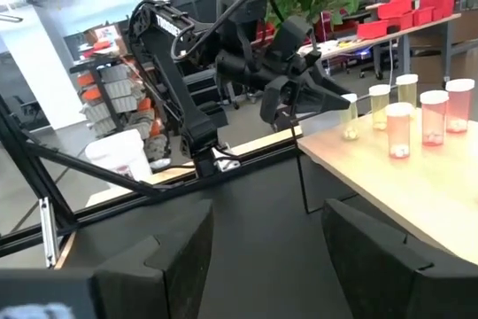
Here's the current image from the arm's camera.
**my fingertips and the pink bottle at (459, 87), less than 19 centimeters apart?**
No.

